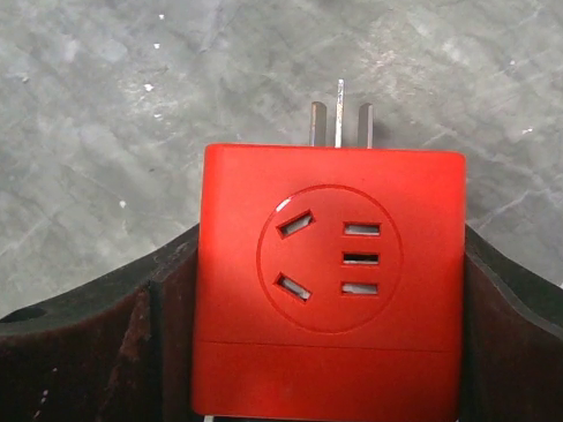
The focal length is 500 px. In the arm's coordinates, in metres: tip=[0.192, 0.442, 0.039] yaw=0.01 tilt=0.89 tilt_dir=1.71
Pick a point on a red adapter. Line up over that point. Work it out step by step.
Red adapter: pixel (327, 321)
Spot straight below the gripper: (351, 216)
Gap right in the picture ≈ 0.008 m (measured in the arm's xy plane; from this camera angle, the point appears left of the landing spot)
Gap up in the picture ≈ -0.014 m
Picture right, in the arm's axes = (cos(yaw), sin(yaw)) = (cos(0.01), sin(0.01)) = (1.000, 0.010)
Picture up, in the arm's axes = (-sin(yaw), cos(yaw)) = (-0.010, 1.000)
Move = gap right × picture right + gap up × picture up = 0.008 × (1.000, 0.010) + (-0.014) × (-0.010, 1.000) = (0.008, -0.014) m
Target = tip + move = (0.192, 0.442) + (0.008, -0.014) = (0.200, 0.428) m
Length of the move = √(0.008² + (-0.014)²) = 0.016 m
Lined up before moving (within 0.02 m)? 0.016 < 0.02, so yes
